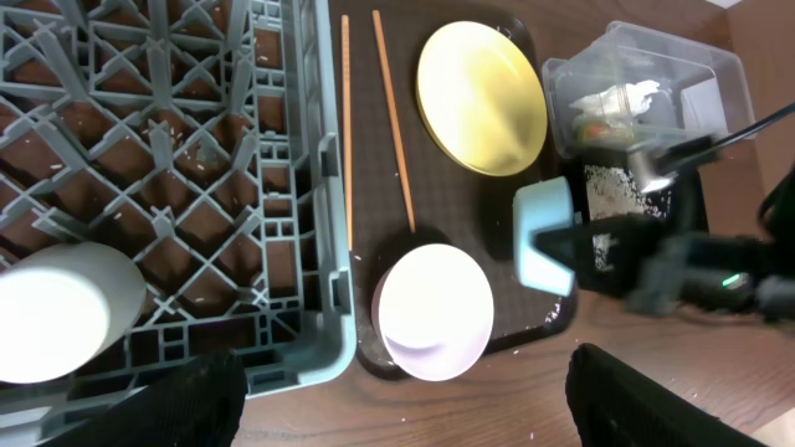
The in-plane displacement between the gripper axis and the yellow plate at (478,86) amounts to 3.6 inches to the right and 0.3 inches up.
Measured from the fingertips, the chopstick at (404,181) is 12.9 inches away.
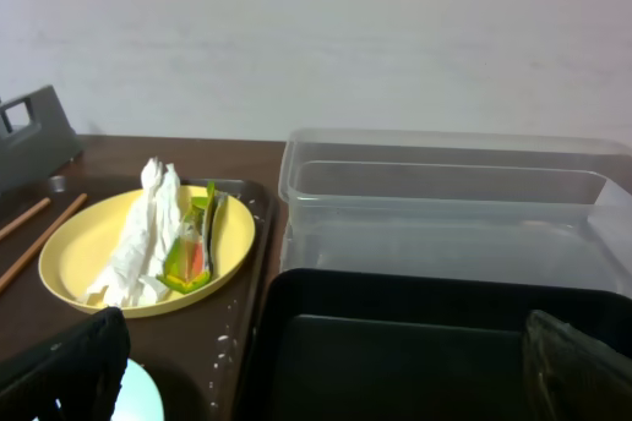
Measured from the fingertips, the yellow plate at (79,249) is 13.9 inches away.
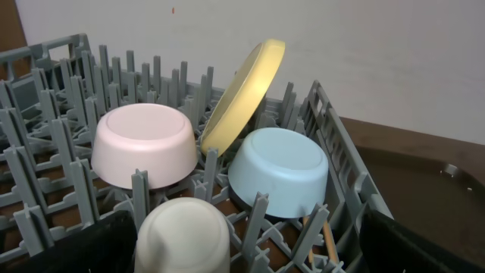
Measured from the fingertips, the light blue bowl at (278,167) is 5.9 inches away.
